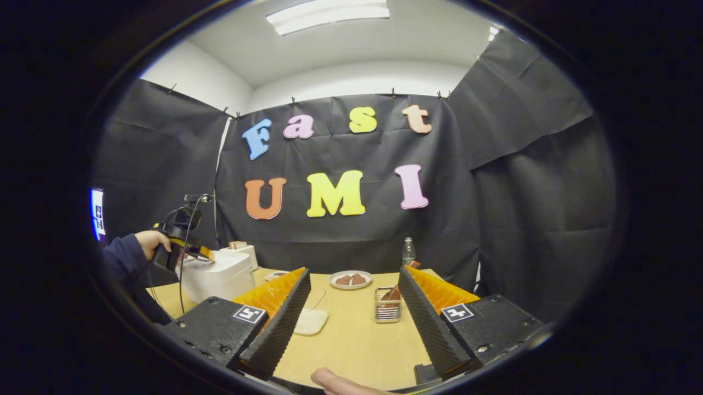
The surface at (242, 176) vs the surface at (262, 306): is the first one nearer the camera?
no

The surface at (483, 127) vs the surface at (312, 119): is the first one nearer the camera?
yes

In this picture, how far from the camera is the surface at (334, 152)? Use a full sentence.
The distance between the lens and the surface at (334, 152) is 112.7 cm.

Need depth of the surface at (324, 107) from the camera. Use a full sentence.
The surface at (324, 107) has a depth from the camera of 117.1 cm.

